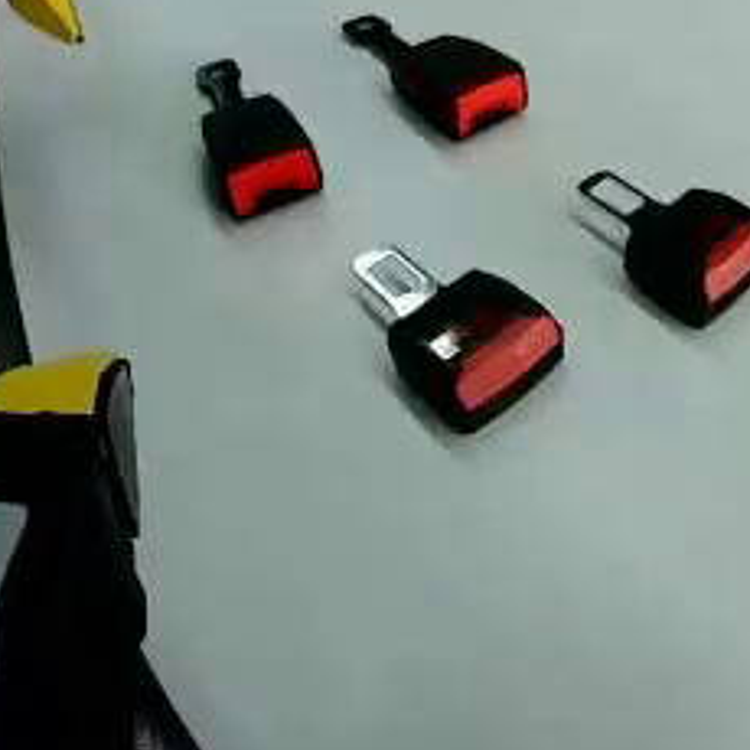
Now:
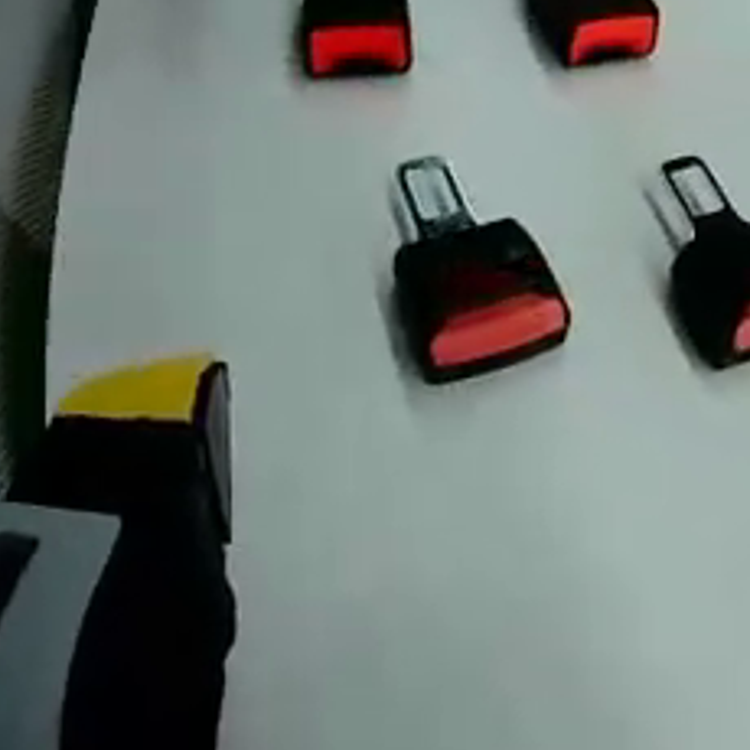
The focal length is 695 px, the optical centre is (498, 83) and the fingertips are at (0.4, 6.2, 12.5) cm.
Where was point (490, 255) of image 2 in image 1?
[475, 302]
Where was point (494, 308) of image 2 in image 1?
[497, 342]
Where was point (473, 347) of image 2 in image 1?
[493, 382]
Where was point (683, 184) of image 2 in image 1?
[603, 196]
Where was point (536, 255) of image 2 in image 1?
[513, 289]
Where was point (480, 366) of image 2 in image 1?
[504, 399]
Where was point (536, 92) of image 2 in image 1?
[439, 170]
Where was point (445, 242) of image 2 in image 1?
[428, 308]
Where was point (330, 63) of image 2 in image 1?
[252, 200]
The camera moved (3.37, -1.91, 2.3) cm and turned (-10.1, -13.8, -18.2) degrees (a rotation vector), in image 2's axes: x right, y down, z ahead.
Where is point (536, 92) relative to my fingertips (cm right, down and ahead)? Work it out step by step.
Same point in image 1: (439, 170)
Lens distortion: small
Without the rotation = (439, 170) rotated by (10.1, 13.8, 18.2) degrees = (600, 52)
Disparity in x = 600 - 536 = 64 px
Pixels from centre = 600 - 498 = 102 px
Depth = (focal length * move right - pixels from centre * move ahead) / disparity = (695 * 3.37 - 102 * 2.3) / 64 = (2342.15 - 234.6) / 64 = 2107.55 / 64 = 32.9 cm
Right of the camera = (x - centre x) * depth / focal length = (536 - 498) * 32.9 / 695 = 1.8 cm
Down from the camera = (y - centre y) * depth / focal length = (92 - 83) * 32.9 / 695 = 0.4 cm
From the fingertips = (right, down, depth) - fingertips = (1.8, 0.4, 32.9) - (0.4, 6.2, 12.5) = (1.4, -5.8, 20.4) cm
If I closed now, would that point be between the fingertips? no
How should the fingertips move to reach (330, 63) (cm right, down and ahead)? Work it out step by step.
Same point in image 1: (252, 200)
Lens distortion: too large to triangulate
Depth by eye: about 30.6 cm
Right of the camera = (x - centre x) * depth / focal length = (330 - 498) * 30.6 / 695 = -7.4 cm
Down from the camera = (y - centre y) * depth / focal length = (63 - 83) * 30.6 / 695 = -0.9 cm
From the fingertips = (right, down, depth) - fingertips = (-7.4, -0.9, 30.6) - (0.4, 6.2, 12.5) = (-7.8, -7.1, 18.1) cm
If I closed now, would that point be between the fingertips? no
